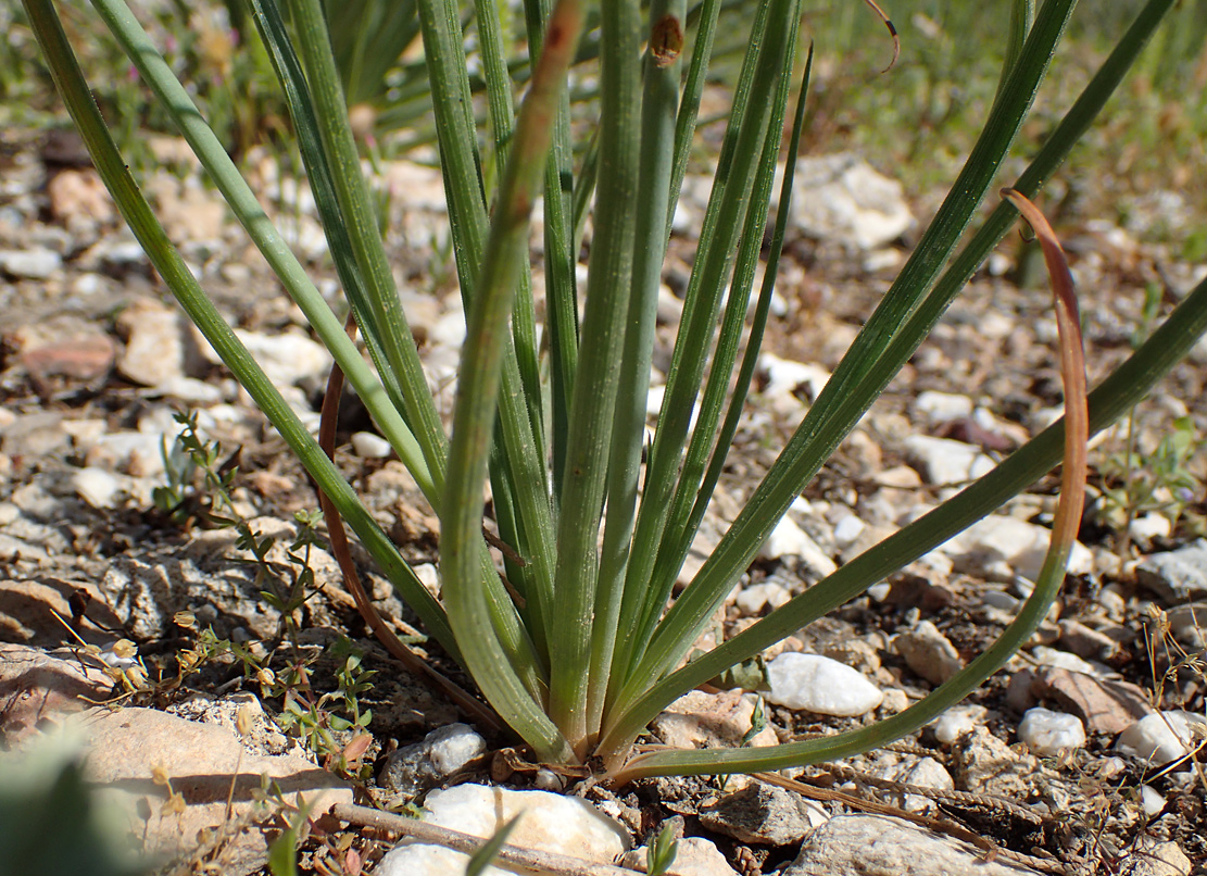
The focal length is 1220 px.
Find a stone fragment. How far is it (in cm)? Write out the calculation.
Location: (195, 780)
Edges: (68, 723), (349, 802)
Apparent span = sqrt((349 - 68)^2 + (802 - 723)^2) = 292 px
Real span: about 3.1 cm
Distance = focal length * real span / apparent span = 1220 * 3.1 / 292 = 13.0 cm
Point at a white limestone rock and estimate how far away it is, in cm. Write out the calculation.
Location: (1009, 550)
Edges: (943, 545), (1093, 555)
Apparent span = sqrt((1093 - 943)^2 + (555 - 545)^2) = 150 px
Real span: about 2.5 cm
Distance = focal length * real span / apparent span = 1220 * 2.5 / 150 = 20.3 cm
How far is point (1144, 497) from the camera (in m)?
0.198
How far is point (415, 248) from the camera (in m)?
0.282
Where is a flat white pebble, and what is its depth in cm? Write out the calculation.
Location: (819, 685)
Edges: (767, 673), (881, 700)
Apparent span = sqrt((881 - 767)^2 + (700 - 673)^2) = 117 px
Real span: about 1.6 cm
Distance = focal length * real span / apparent span = 1220 * 1.6 / 117 = 16.7 cm
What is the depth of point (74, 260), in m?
0.252
